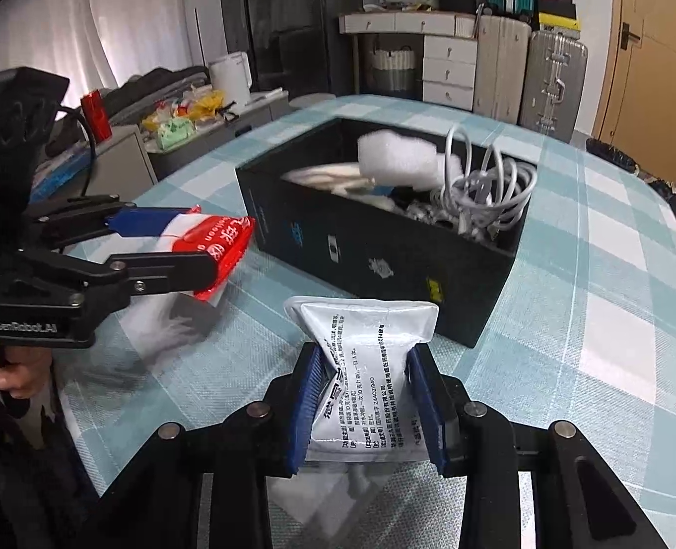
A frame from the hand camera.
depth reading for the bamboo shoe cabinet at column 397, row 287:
bamboo shoe cabinet not found
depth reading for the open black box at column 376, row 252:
15.8 cm
